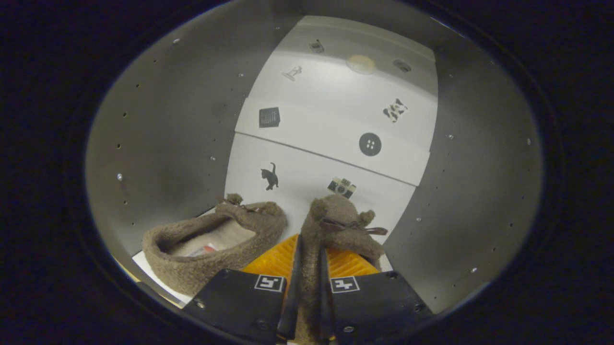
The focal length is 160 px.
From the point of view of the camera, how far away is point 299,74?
220 mm

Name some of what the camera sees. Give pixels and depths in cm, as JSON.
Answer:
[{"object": "black cat", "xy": [270, 176], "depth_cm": 26.4}, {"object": "round four-hole button", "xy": [370, 144], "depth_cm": 23.7}, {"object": "dark ruled square", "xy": [269, 117], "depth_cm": 24.0}]

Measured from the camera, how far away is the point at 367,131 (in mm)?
234

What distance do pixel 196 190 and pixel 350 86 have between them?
0.320 meters

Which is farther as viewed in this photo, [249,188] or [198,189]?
[249,188]

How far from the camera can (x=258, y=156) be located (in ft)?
0.847

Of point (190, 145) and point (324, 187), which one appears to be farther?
point (324, 187)

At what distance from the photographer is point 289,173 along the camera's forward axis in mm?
259

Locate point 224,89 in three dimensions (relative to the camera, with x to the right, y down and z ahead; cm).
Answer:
(-12.8, -15.0, 16.6)

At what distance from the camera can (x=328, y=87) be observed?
0.734 feet

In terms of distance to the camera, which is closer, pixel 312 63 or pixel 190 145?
pixel 190 145

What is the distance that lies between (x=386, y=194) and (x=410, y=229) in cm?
8.5

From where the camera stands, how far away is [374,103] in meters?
0.224

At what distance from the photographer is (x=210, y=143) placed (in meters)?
0.196

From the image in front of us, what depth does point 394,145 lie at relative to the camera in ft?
0.770

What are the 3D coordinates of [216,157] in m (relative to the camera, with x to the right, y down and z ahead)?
(-0.158, -0.041, 0.224)

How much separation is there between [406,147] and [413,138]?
27 mm

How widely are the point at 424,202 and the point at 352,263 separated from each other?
0.192 meters
